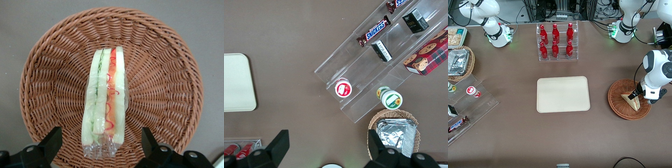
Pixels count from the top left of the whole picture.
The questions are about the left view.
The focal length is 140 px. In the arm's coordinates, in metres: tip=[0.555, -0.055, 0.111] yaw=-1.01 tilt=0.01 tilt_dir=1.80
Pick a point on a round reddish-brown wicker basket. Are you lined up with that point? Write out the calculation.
Round reddish-brown wicker basket: at (167, 88)
Where the gripper would land: (102, 129)
Gap right in the picture ≈ 0.115 m
Gap up in the picture ≈ 0.031 m
Picture right, in the arm's axes = (cos(yaw), sin(yaw)) = (cos(-1.01), sin(-1.01)) = (0.532, -0.847)
Picture up, in the arm's axes = (-sin(yaw), cos(yaw)) = (0.847, 0.532)
Move = gap right × picture right + gap up × picture up = 0.115 × (0.532, -0.847) + 0.031 × (0.847, 0.532) = (0.087, -0.081) m
New position = tip + move = (0.555, -0.055) + (0.087, -0.081) = (0.642, -0.136) m
Distance to move = √(0.087² + (-0.081)²) = 0.119 m
Lined up (within 0.02 m)? 0.119 ≥ 0.02, so no
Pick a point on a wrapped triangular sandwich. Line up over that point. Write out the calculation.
Wrapped triangular sandwich: at (104, 105)
Where the gripper would land: (102, 129)
Gap right in the picture ≈ 0.003 m
Gap up in the picture ≈ 0.031 m
Picture right, in the arm's axes = (cos(yaw), sin(yaw)) = (cos(-1.01), sin(-1.01)) = (0.532, -0.847)
Picture up, in the arm's axes = (-sin(yaw), cos(yaw)) = (0.847, 0.532)
Move = gap right × picture right + gap up × picture up = 0.003 × (0.532, -0.847) + 0.031 × (0.847, 0.532) = (0.028, 0.014) m
New position = tip + move = (0.555, -0.055) + (0.028, 0.014) = (0.583, -0.041) m
Distance to move = √(0.028² + 0.014²) = 0.031 m
Lined up before the move (within 0.02 m)? 0.031 ≥ 0.02, so no
